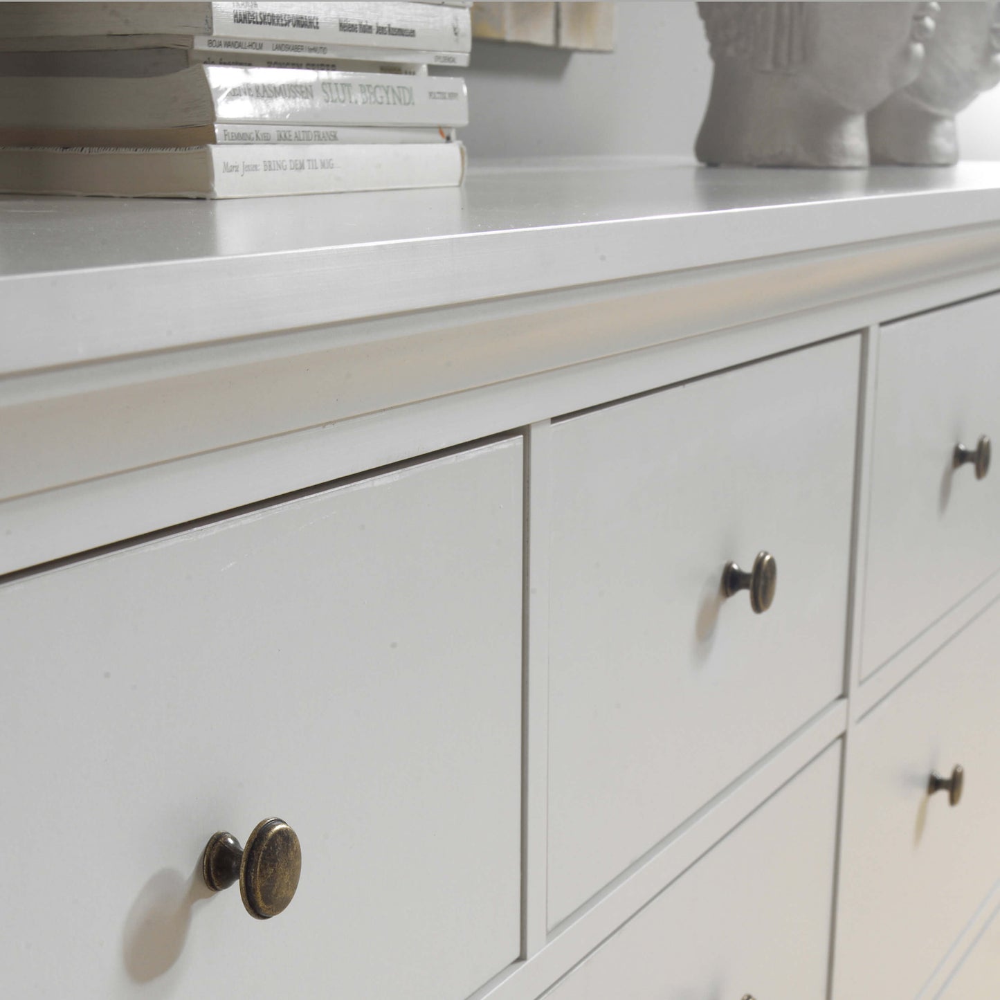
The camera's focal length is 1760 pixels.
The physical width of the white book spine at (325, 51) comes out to 10 mm.
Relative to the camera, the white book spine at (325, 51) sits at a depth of 1152 mm.
